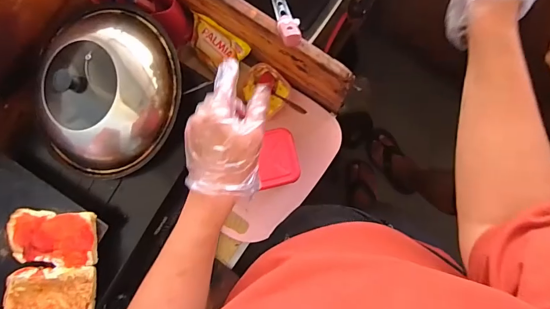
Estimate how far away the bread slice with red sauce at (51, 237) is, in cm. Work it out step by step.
Edges: (7, 236), (98, 241)
Physical span ≈ 16.3 cm
Span in pixels = sqrt((98 - 7)^2 + (241 - 236)^2) = 91 px
Focal length ≈ 360 px
Depth = focal length * physical span / span in pixels = 360 * 16.3 / 91 = 64.5 cm
